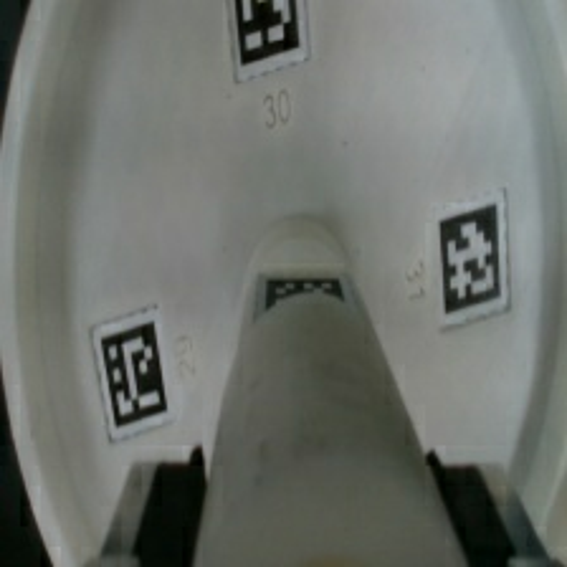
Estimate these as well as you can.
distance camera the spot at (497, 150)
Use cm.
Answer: 14.0 centimetres
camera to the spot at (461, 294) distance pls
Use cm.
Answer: 14.6 centimetres
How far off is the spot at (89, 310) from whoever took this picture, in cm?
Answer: 14.6 centimetres
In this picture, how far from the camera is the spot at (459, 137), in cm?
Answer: 14.0 centimetres
